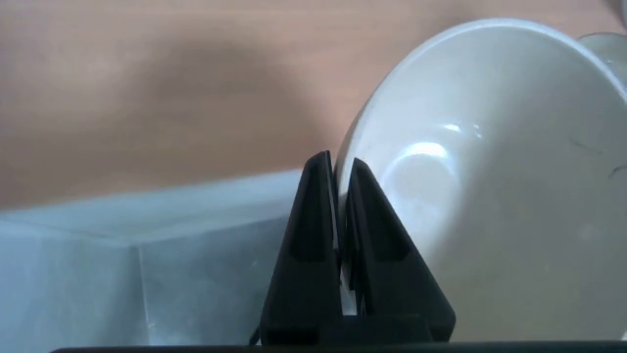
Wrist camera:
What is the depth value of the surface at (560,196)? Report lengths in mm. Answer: Estimated at 162 mm.
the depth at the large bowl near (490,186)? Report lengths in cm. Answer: It's roughly 18 cm from the lens.
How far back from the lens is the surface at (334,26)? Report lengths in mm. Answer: Roughly 311 mm from the viewpoint.
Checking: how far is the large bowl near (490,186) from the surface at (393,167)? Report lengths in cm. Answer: My estimate is 6 cm.
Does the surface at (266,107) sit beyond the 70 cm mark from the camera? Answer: no
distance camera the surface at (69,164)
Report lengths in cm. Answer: Around 24 cm.
